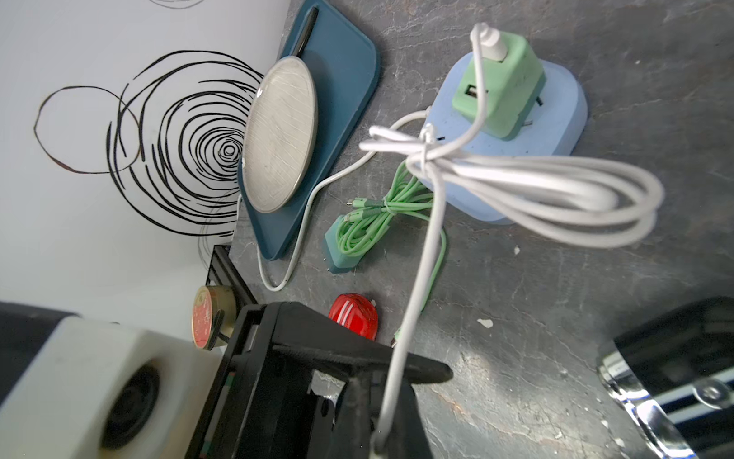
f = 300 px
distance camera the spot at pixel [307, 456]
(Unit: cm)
15.0 cm from the camera.
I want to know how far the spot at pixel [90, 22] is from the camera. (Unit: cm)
About 41.8 cm.
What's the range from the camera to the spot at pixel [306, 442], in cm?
The spot at pixel [306, 442] sits about 15.3 cm away.
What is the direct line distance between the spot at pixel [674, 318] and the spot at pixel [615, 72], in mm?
Just about 131 mm.
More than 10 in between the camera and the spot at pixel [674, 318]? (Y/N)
N.
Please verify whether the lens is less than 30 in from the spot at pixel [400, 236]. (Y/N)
Y.
